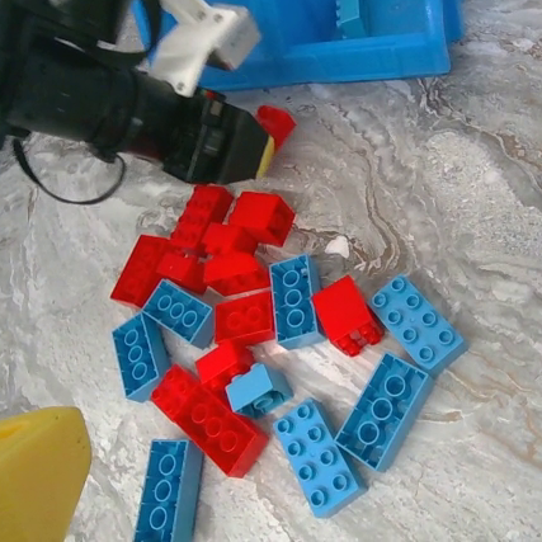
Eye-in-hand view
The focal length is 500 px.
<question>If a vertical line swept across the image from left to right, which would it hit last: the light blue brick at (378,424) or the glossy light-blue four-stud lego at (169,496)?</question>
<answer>The light blue brick.</answer>
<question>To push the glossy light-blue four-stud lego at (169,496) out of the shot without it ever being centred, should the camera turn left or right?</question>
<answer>Right.</answer>
